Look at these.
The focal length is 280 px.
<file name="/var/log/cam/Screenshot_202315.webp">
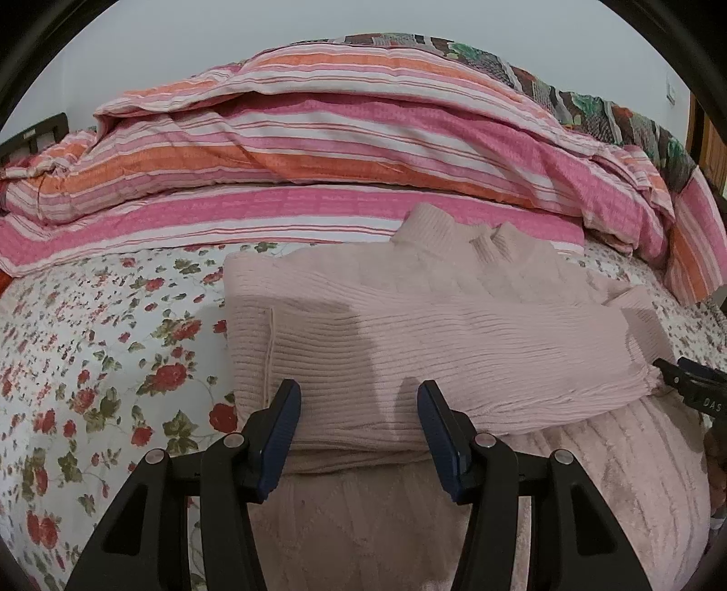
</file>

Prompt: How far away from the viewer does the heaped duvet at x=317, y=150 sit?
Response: 26.6 cm

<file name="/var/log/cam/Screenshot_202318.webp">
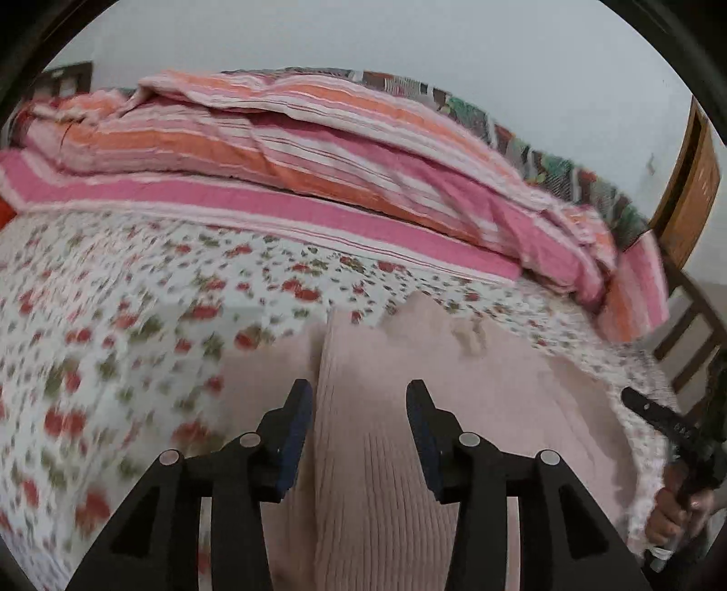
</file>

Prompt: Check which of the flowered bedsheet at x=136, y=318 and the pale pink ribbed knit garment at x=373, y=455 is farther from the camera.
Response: the flowered bedsheet

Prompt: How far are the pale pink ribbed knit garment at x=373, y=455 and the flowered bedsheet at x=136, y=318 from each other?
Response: 20.7 cm

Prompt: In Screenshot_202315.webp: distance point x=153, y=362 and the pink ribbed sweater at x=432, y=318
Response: 17.0 cm

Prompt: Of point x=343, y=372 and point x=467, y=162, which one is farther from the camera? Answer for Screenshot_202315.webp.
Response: point x=467, y=162

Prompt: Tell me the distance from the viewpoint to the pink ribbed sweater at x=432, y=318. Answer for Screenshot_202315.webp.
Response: 15.4 cm

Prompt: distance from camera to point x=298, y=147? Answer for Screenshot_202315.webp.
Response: 26.2 cm

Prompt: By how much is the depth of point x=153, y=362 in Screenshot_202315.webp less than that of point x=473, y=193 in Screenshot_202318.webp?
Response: 24.9 cm

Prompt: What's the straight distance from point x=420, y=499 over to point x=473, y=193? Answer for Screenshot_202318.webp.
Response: 41.8 cm

